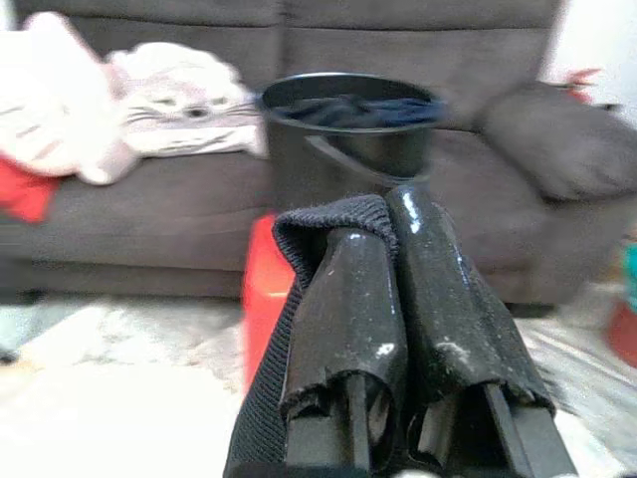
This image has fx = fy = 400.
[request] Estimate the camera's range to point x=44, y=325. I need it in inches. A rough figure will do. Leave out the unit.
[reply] 46
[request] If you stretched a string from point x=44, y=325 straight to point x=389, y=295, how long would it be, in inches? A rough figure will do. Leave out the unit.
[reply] 55
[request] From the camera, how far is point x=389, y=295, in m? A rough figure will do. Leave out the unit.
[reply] 0.06
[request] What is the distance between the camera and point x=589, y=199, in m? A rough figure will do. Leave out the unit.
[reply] 0.93
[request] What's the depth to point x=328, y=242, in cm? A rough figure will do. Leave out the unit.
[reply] 7
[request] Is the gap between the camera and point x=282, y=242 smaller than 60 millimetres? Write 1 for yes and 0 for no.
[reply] 0
